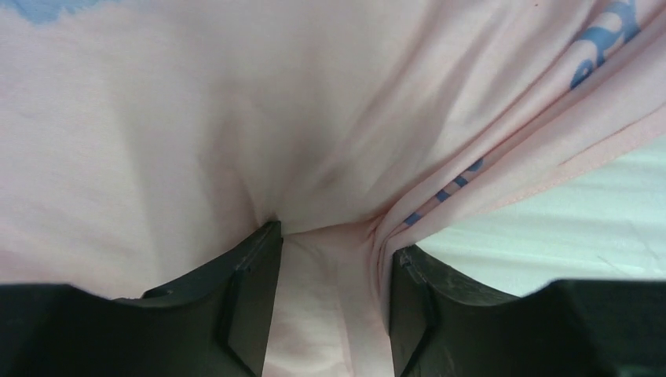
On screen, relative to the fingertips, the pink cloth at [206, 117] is higher.
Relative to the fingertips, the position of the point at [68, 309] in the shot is lower.
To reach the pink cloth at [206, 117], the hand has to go left.
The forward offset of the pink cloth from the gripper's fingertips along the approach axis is 18 mm.
